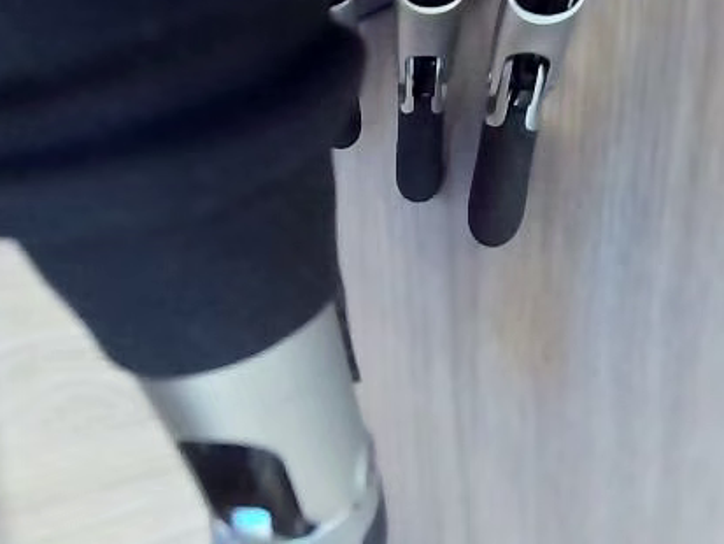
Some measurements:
Operator: Would the point at 667,88 be more than 4 cm from the camera in this shot? Return a boolean.
Robot: True
Operator: The point at 246,486 is how far from the camera? Round it.
Robot: 7 cm
Operator: I wonder if the point at 177,351 is further away from the camera than the point at 400,158. Return a boolean.
Robot: False
Operator: How far back from the lens is the point at 258,502? Round it.
Robot: 7 cm
